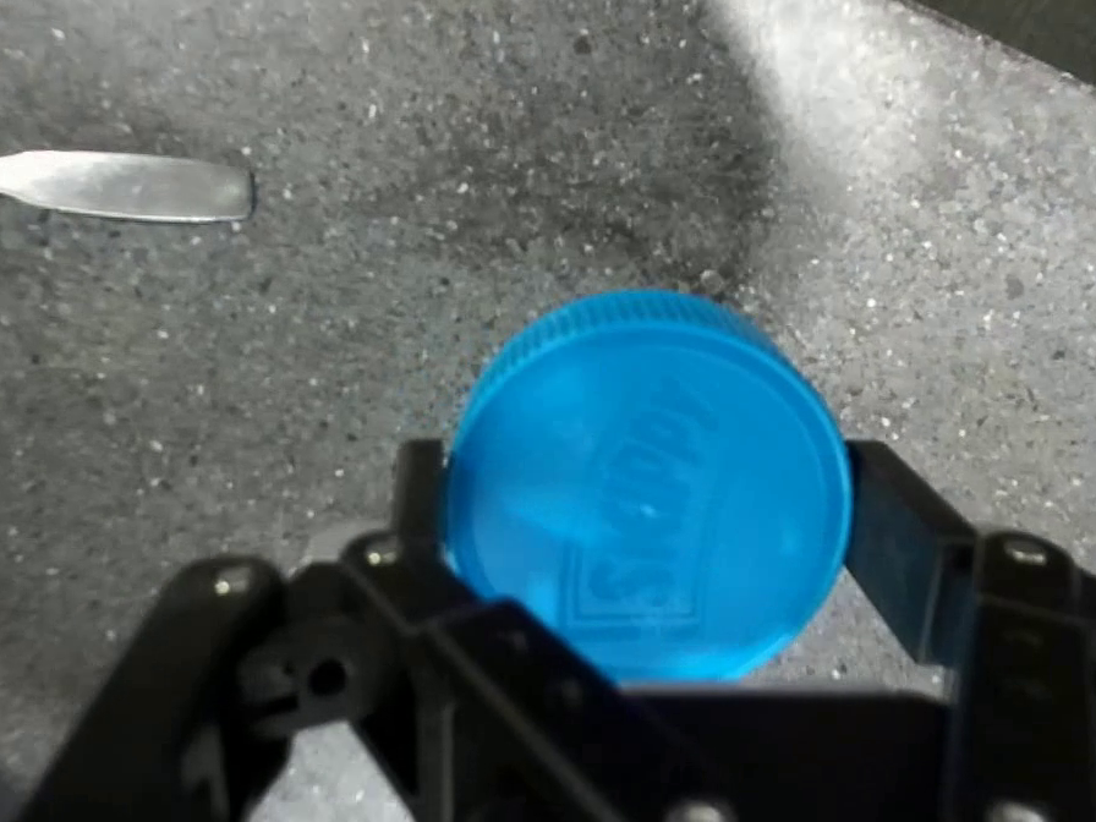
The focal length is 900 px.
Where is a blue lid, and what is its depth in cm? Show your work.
Location: (648, 473)
Endpoints: (486, 368), (822, 602)
Size in the image = √((822 − 486)² + (602 − 368)²) = 409 px
Physical size ≈ 6.9 cm
Depth = focal length × physical size / size in the image = 900 × 6.9 / 409 = 15.2 cm
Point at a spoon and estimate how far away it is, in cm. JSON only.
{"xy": [98, 184], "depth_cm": 22.4}
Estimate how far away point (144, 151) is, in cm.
22.3
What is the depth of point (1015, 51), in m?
0.214
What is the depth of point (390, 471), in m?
0.246
